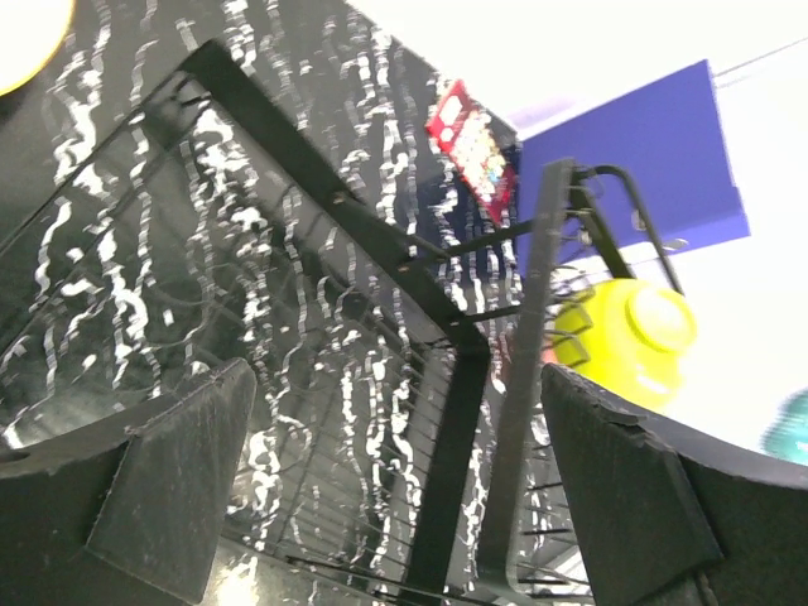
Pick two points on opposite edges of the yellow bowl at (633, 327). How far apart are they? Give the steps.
Real span ≈ 8.2 cm
Edges: (568, 304), (678, 359)
Span in pixels = √((678 − 568)² + (359 − 304)²) = 123 px
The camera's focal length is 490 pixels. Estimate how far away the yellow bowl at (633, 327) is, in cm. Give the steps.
Depth = focal length × real span ÷ span in pixels = 490 × 8.2 ÷ 123 = 32.7 cm
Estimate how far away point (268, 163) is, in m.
0.45
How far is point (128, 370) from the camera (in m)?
0.33
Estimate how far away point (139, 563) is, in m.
0.08
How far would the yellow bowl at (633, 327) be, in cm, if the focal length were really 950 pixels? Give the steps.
Depth = focal length × real span ÷ span in pixels = 950 × 8.2 ÷ 123 = 63.3 cm
